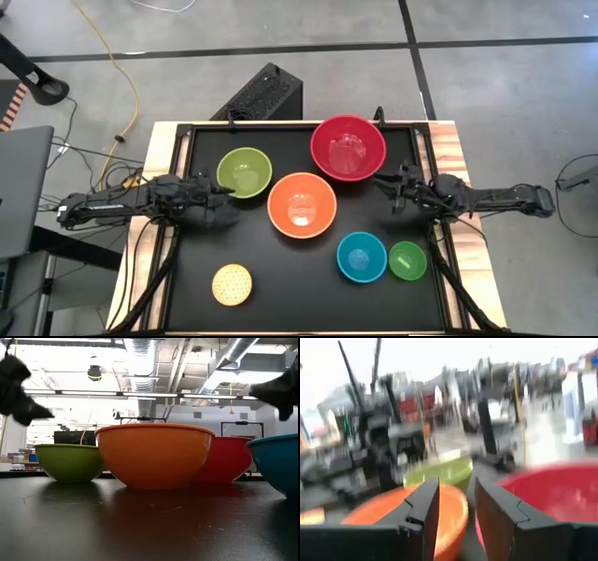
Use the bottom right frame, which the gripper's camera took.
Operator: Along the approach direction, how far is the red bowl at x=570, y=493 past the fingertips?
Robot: 14 centimeters ahead.
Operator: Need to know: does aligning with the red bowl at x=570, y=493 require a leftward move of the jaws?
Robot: no
